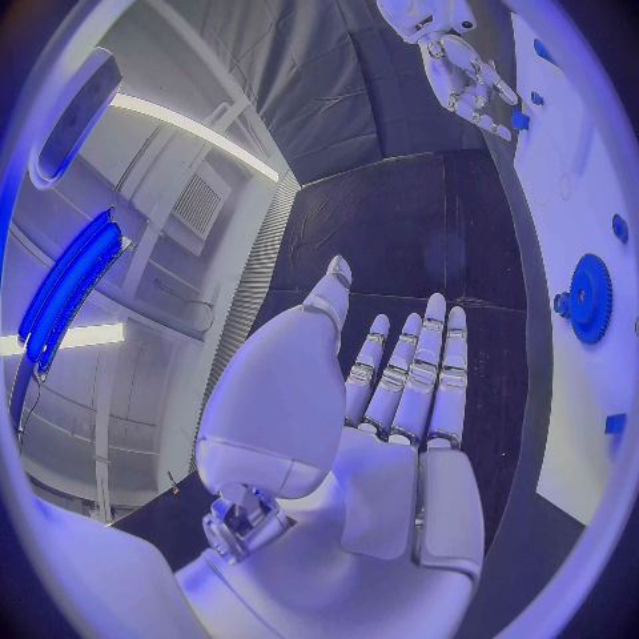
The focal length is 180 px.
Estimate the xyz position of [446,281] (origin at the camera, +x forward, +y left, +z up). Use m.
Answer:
(0.601, -0.486, 0.127)

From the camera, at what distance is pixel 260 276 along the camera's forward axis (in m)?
1.280

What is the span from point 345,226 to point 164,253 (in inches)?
70.32

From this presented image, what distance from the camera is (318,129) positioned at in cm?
91.9

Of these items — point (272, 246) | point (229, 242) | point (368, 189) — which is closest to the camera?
point (368, 189)

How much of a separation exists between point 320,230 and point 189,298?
61.70 inches

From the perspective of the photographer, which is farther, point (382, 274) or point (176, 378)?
point (176, 378)

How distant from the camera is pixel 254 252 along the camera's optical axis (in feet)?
4.720

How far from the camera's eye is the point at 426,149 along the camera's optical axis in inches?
31.73

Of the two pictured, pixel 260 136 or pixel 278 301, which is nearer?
pixel 278 301

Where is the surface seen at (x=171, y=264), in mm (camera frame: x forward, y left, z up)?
(1452, 1575, 481)

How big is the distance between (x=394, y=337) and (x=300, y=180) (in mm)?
1198

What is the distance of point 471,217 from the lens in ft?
1.910

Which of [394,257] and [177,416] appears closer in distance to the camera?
[394,257]

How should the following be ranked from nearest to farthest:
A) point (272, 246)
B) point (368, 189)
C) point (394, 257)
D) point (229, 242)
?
point (394, 257) → point (368, 189) → point (272, 246) → point (229, 242)

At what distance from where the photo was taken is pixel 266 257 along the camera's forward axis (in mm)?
1300

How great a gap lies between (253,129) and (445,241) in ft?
8.319

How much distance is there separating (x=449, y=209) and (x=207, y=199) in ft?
7.323

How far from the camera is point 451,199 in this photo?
0.652 m

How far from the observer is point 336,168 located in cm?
110.5

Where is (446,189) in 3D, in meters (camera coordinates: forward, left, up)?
(0.678, -0.616, 0.526)

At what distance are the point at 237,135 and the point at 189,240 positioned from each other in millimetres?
1225

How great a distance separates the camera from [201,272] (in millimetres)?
1705
